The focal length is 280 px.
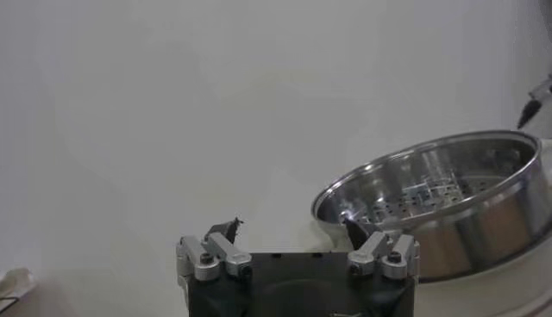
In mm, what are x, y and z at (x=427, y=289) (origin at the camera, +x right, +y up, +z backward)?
(151, -131, -283)

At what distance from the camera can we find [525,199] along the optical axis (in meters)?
0.266

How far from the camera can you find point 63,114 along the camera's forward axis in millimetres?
600

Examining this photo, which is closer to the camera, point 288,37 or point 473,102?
point 288,37

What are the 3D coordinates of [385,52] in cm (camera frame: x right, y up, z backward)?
(26.8, 26.3, -69.6)

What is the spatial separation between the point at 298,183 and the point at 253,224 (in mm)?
148

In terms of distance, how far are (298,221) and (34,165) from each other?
0.599 meters

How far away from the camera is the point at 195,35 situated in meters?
0.623

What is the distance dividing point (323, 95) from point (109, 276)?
0.653m

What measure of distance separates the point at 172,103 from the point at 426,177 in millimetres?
537

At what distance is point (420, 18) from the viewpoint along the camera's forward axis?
0.703 meters

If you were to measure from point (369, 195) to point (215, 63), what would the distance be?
0.434 meters

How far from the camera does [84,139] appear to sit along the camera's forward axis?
0.611m

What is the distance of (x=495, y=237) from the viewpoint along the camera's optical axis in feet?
0.859

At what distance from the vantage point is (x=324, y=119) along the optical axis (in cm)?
68.8

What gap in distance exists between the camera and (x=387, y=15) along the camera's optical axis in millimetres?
687

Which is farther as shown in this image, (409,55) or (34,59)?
(409,55)

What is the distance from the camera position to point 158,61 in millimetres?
617

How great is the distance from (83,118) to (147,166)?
16.8 centimetres

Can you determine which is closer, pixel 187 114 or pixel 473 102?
pixel 187 114

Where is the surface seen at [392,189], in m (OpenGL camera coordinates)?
(0.204, -0.054, -0.505)
